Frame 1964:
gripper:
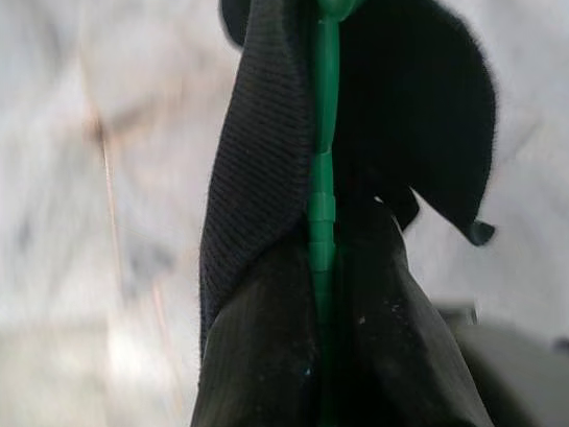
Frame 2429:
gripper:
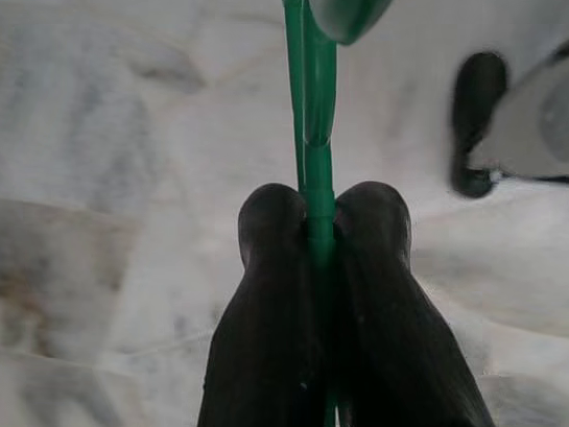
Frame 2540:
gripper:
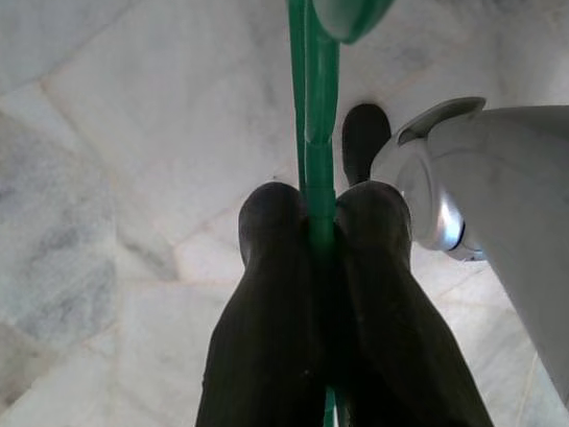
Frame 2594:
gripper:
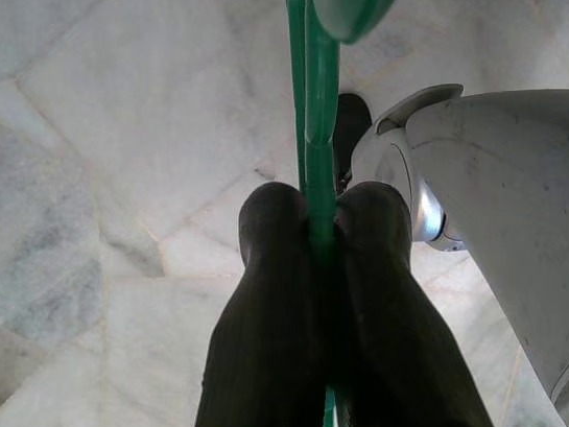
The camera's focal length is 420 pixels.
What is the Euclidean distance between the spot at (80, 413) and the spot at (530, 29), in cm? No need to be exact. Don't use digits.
Ninety-one centimetres
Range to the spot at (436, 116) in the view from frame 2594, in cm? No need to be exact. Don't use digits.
Twenty-four centimetres
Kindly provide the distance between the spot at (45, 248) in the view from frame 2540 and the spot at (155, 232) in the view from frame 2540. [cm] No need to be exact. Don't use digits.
Eighteen centimetres
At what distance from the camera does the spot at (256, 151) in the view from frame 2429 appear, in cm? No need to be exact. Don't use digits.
Sixty centimetres
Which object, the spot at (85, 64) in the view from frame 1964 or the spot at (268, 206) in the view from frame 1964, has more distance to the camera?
The spot at (85, 64) in the view from frame 1964
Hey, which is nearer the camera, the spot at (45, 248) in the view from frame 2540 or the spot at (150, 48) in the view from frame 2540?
The spot at (150, 48) in the view from frame 2540
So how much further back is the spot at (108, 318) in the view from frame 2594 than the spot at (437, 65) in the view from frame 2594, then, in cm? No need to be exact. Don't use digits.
Twelve centimetres
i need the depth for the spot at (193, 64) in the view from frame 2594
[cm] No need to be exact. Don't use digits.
Fifty-six centimetres
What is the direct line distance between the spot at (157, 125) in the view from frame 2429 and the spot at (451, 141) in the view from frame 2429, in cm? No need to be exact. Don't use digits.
Forty-two centimetres
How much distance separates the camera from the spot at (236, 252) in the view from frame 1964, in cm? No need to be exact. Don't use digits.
Seven centimetres
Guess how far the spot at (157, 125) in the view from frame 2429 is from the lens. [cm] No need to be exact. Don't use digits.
Sixty-one centimetres
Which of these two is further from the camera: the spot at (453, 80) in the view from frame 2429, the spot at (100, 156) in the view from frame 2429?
The spot at (100, 156) in the view from frame 2429
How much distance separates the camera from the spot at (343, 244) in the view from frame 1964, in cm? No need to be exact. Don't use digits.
Eight centimetres
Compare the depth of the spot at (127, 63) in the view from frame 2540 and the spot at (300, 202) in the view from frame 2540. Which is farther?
The spot at (127, 63) in the view from frame 2540
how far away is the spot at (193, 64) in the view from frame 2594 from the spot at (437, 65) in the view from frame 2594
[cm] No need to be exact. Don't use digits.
Thirty-two centimetres
